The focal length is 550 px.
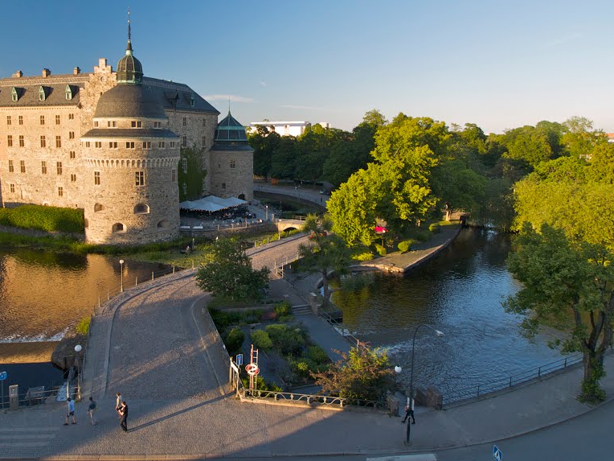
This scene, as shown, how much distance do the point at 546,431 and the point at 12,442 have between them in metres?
18.6

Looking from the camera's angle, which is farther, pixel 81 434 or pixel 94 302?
pixel 94 302

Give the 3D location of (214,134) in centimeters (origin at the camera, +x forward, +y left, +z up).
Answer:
(6614, 1113, 1156)

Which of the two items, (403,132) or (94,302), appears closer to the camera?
(94,302)

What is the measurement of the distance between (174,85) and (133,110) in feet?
54.0

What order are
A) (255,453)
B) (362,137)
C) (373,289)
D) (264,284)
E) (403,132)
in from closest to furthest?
(255,453) < (264,284) < (373,289) < (403,132) < (362,137)

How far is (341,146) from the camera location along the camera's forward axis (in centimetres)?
7421

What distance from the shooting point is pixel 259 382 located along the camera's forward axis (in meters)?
21.9

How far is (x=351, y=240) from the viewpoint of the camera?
45528mm

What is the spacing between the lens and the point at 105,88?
5134cm

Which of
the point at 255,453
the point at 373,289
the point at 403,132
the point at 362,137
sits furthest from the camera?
the point at 362,137

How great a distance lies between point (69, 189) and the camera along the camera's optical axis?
2244 inches

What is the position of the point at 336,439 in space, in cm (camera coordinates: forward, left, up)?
(1895, -100, -716)

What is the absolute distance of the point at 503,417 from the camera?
69.7 ft

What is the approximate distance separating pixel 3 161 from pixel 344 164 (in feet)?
132

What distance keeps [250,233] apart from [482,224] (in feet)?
89.5

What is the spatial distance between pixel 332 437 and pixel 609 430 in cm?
1042

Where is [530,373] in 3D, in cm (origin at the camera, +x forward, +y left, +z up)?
(2742, -1083, -696)

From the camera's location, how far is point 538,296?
22.2 m

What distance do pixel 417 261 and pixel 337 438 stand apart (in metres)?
29.5

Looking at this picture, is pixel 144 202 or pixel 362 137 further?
pixel 362 137

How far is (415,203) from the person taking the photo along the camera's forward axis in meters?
49.2

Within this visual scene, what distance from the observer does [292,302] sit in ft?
111
